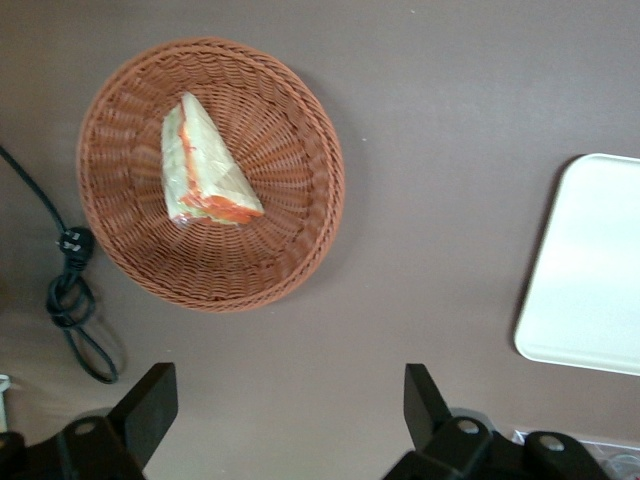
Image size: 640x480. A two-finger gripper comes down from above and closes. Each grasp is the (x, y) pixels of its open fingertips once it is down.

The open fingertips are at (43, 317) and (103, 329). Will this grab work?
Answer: No

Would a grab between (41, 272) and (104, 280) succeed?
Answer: Yes

